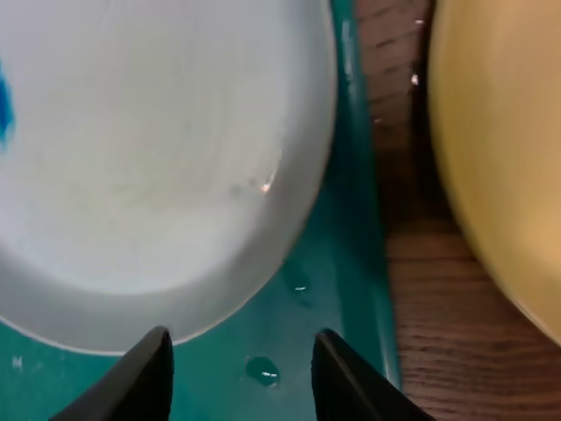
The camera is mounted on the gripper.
Lateral shift needed to align the end effector with the plate at (129, 152)?
A. 1.7 inches to the left
B. 1.7 inches to the right
Answer: A. 1.7 inches to the left
1 inch forward along the gripper axis — would that still leave it short of the plate at (129, 152)?
A. No
B. Yes
Answer: B. Yes
Where is the plate at (129, 152) vertically relative to where my hand is pointing, in the wrist camera image?
A. 1.2 inches up
B. 1.2 inches down
Answer: A. 1.2 inches up
